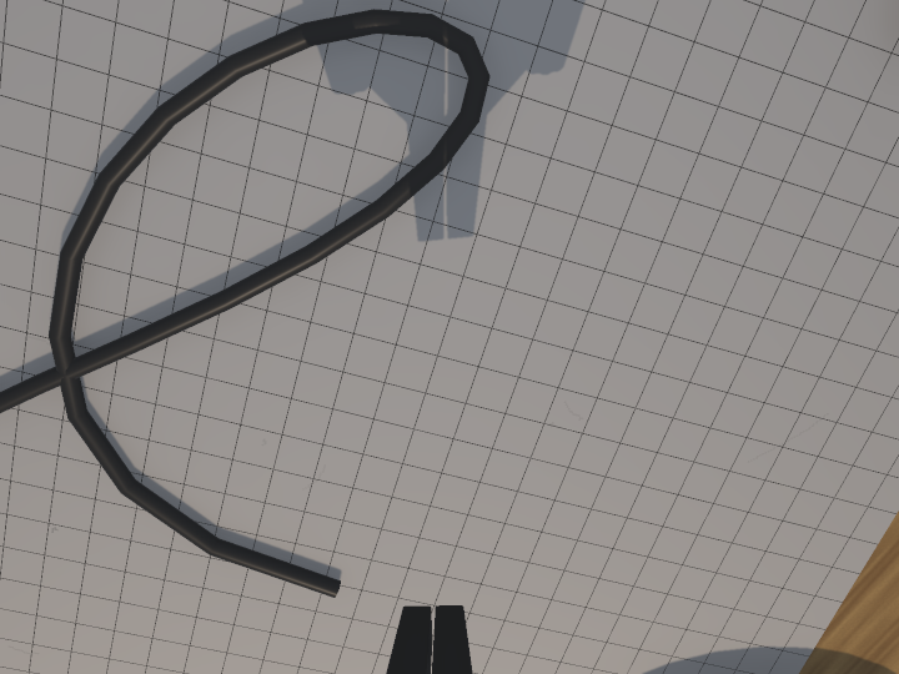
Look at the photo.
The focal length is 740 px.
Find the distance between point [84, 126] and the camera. The camera is separated from point [84, 126] by 193 millimeters.
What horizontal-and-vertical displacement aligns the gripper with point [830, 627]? The planar move that aligns the end effector with point [830, 627] is 140 millimeters to the right and 67 millimeters down.
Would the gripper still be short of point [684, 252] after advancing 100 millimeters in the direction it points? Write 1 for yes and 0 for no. 0
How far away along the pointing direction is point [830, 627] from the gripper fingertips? In the pointing direction, the distance still to close between the jaws and point [830, 627] is 89 millimeters.
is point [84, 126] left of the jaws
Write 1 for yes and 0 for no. 1
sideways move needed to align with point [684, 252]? Compared with the fingertips, point [684, 252] sits off to the side by 70 millimeters to the right.
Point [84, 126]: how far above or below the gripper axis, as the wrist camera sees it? The gripper-frame vertical offset from the gripper line to point [84, 126] comes out to 107 millimeters up.
